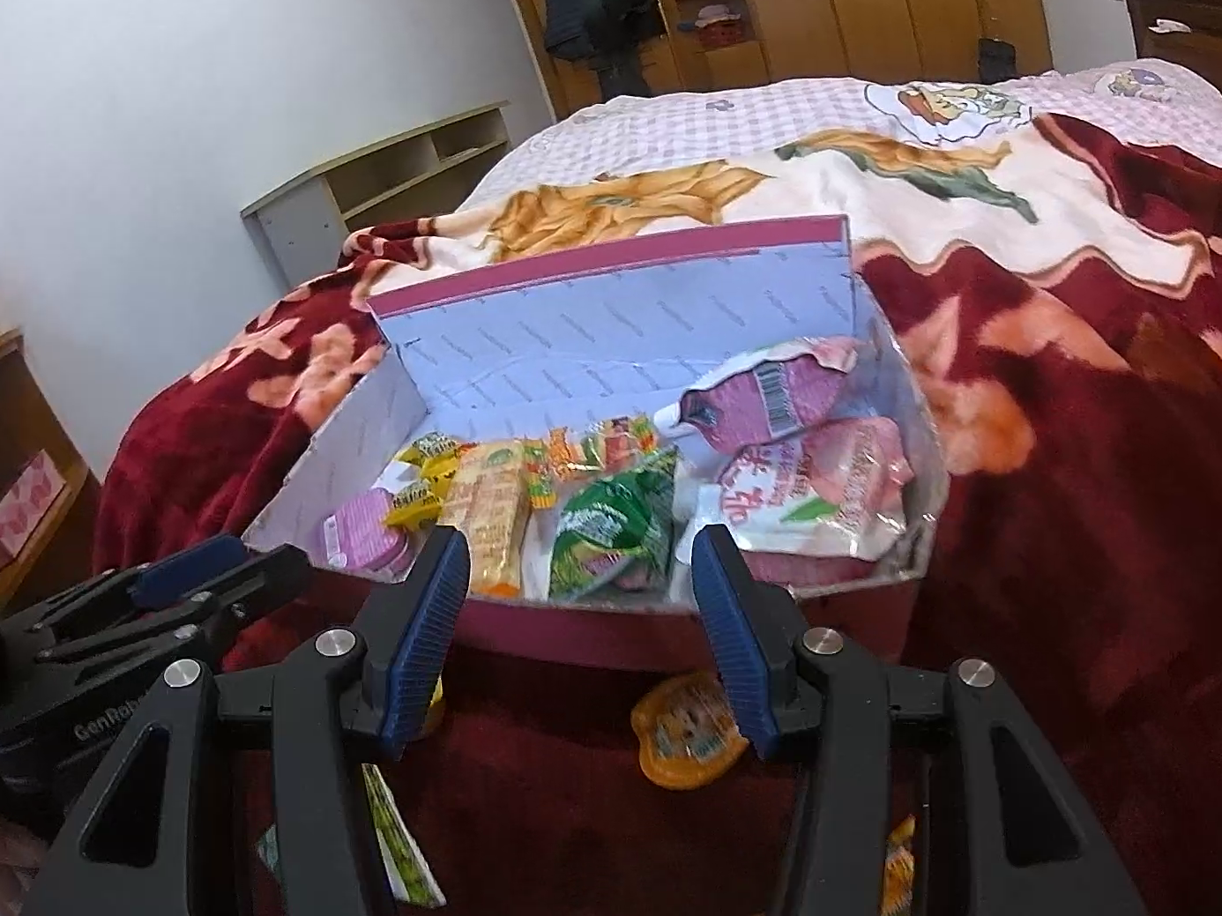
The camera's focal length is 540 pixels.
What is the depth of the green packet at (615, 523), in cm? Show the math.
Actual size ≈ 4.0 cm
Endpoints: (558, 520), (671, 527)
Size in the image = √((671 − 558)² + (527 − 520)²) = 113 px
Depth = focal length × actual size / size in the image = 540 × 4.0 / 113 = 19.1 cm
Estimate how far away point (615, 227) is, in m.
0.553
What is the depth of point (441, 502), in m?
0.244
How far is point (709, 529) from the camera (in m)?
0.110
